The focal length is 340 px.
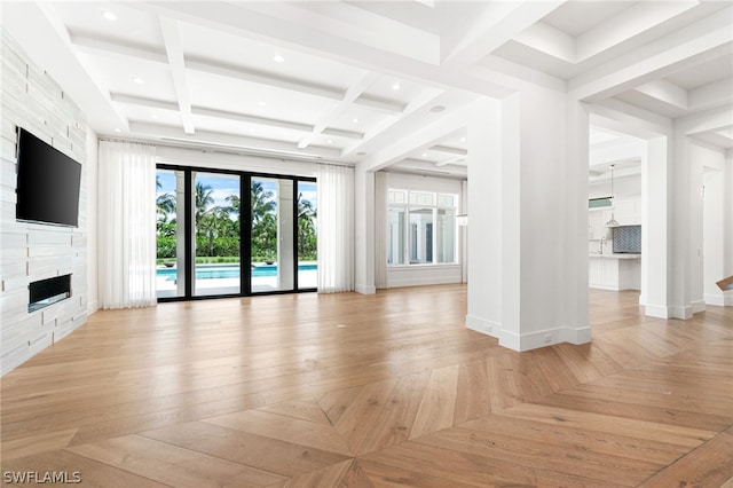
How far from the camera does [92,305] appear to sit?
17.5ft

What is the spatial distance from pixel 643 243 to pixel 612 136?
6.60 feet

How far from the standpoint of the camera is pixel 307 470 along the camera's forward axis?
5.41 ft

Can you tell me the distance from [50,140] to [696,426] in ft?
20.1

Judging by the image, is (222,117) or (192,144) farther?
(192,144)

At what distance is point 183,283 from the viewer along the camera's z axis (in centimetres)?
652

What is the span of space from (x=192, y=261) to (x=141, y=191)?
60.3 inches

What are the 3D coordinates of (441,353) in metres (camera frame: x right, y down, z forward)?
(0.76, 1.11, 3.42)

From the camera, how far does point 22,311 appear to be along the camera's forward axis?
10.2 feet

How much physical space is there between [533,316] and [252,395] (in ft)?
9.36

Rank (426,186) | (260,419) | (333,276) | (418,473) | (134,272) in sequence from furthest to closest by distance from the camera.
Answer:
(426,186) → (333,276) → (134,272) → (260,419) → (418,473)

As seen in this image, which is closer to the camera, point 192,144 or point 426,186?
point 192,144

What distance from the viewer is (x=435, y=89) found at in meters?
4.16

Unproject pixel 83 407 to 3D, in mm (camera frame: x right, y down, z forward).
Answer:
(-1932, 1112, 2289)

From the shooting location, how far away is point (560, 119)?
377cm

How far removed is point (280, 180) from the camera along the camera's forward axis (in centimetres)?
747

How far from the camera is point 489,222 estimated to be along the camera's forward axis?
160 inches

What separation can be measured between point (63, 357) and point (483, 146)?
5048 mm

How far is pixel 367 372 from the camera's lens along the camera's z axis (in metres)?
2.91

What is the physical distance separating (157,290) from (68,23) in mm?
4774

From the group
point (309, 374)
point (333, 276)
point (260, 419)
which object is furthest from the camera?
point (333, 276)

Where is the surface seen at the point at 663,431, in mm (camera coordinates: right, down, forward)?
(1757, 1107, 1985)

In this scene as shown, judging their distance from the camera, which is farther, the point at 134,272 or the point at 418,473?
the point at 134,272
